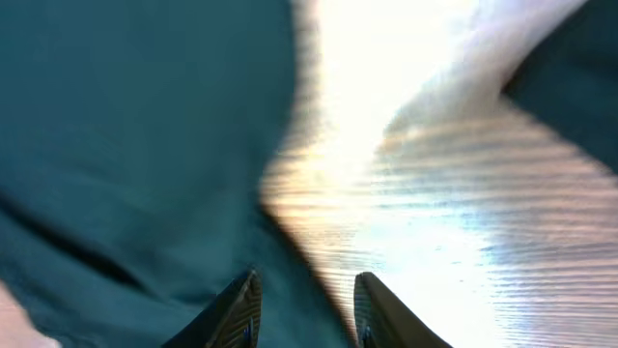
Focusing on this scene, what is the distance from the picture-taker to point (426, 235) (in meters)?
0.184

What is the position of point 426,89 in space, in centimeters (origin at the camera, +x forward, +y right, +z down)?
(15.7, 6.0, -4.2)

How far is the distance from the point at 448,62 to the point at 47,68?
314 mm

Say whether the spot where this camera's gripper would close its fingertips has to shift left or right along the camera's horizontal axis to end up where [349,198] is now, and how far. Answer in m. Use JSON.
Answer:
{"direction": "right", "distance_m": 0.027}

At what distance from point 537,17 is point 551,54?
17 millimetres

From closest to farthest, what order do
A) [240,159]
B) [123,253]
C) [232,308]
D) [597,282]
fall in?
[232,308]
[597,282]
[240,159]
[123,253]

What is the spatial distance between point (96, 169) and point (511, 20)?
1.075 ft

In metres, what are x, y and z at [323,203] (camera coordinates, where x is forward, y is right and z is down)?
(0.205, 0.011, 0.020)

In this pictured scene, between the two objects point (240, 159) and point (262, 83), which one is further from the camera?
point (240, 159)

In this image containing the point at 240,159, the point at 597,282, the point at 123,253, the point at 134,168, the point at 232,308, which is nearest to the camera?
the point at 232,308

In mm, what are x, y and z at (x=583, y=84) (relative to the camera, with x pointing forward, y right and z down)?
(125, 112, -36)

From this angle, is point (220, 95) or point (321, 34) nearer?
point (321, 34)

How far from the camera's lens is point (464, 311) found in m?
0.192

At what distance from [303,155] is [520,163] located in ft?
0.381

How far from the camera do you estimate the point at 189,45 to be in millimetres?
202

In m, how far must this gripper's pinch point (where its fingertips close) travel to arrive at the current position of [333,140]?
0.107

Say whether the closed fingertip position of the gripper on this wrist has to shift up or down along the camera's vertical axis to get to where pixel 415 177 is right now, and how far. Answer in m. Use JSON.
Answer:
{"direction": "up", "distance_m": 0.032}

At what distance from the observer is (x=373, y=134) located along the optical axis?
0.176 metres

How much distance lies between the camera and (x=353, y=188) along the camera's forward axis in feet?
0.631

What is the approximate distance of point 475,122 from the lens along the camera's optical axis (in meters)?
0.153

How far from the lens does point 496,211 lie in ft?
0.537

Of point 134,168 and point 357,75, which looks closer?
point 357,75

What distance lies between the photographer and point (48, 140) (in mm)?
302

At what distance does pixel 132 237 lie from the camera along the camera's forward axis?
0.297m

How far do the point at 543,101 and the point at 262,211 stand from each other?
174 millimetres

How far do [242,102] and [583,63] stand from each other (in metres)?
0.170

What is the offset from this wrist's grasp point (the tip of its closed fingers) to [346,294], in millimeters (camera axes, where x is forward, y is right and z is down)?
(130, 29, 52)
